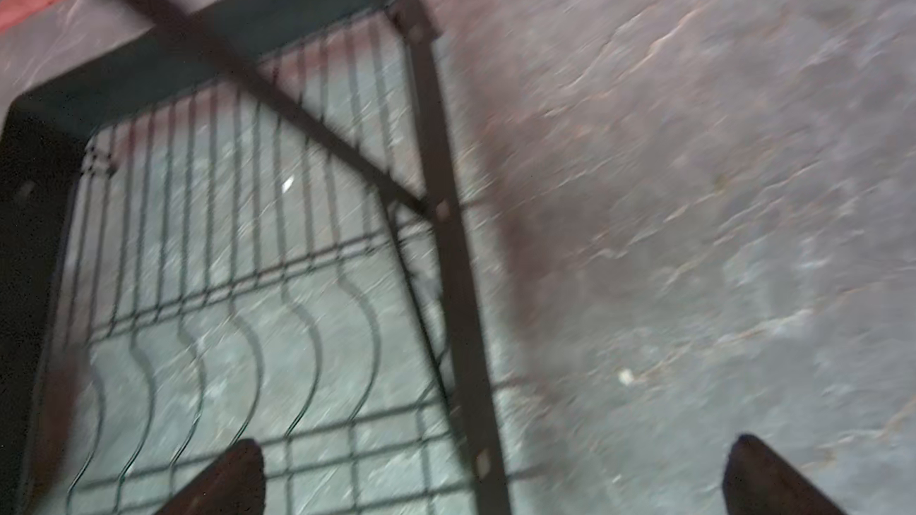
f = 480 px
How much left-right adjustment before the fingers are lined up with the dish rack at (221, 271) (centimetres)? Left by 16.8 cm
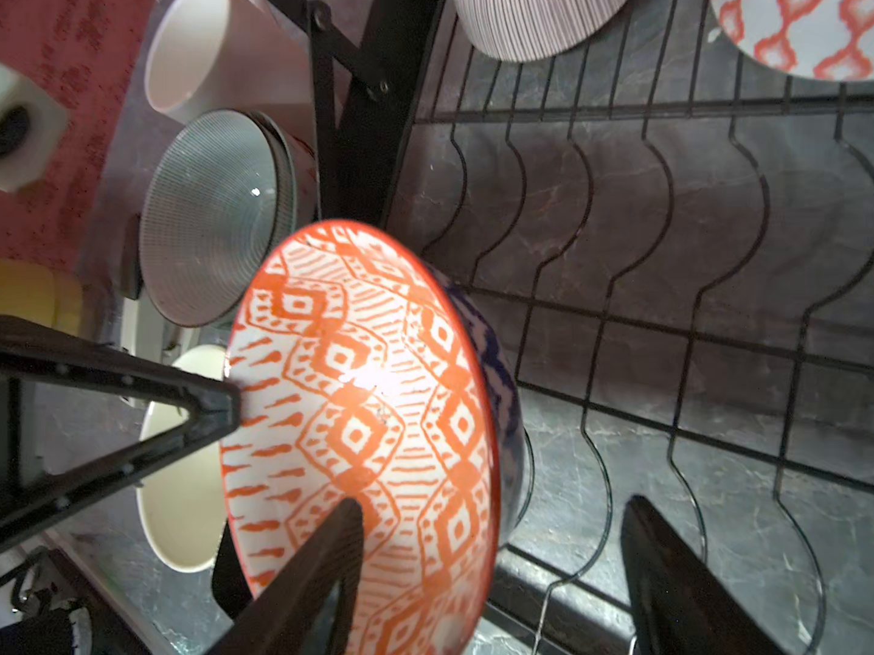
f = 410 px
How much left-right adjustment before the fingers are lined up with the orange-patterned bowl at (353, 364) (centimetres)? Left by 4.7 cm
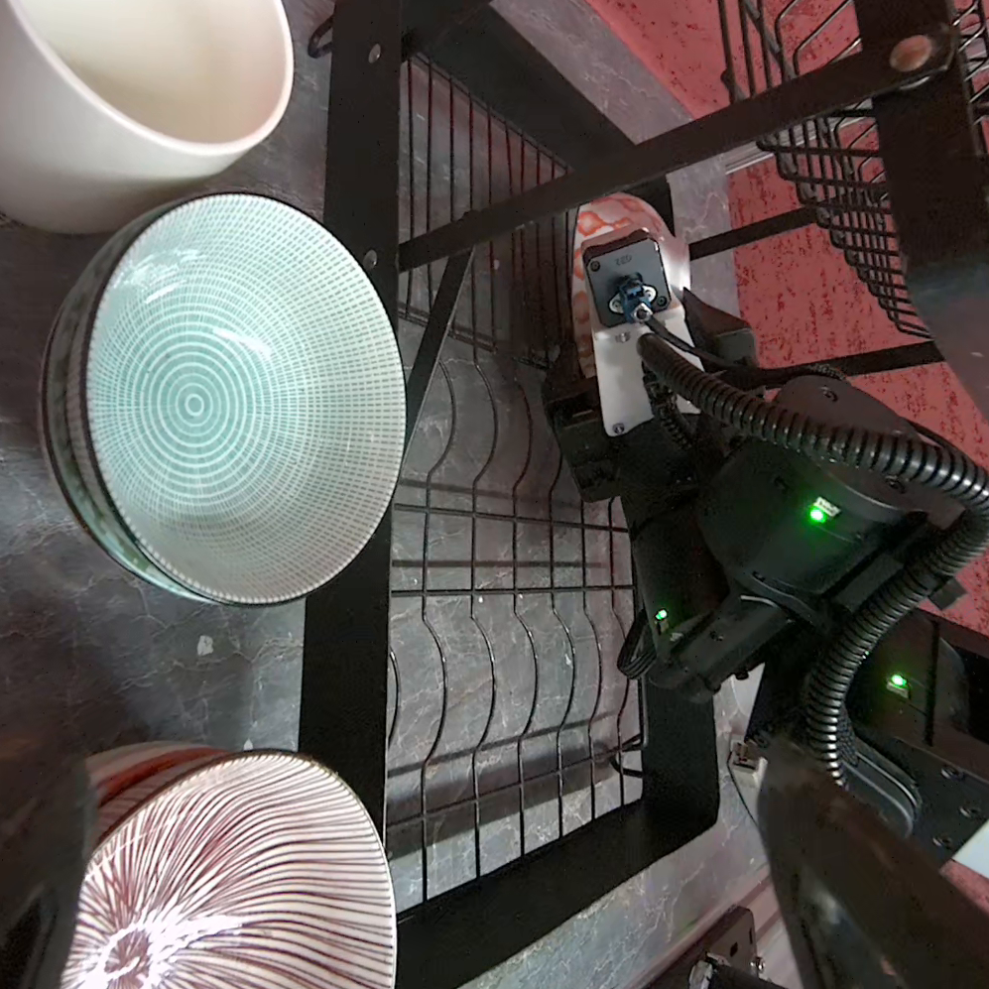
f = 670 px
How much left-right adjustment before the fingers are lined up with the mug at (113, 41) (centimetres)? Left by 10.4 cm
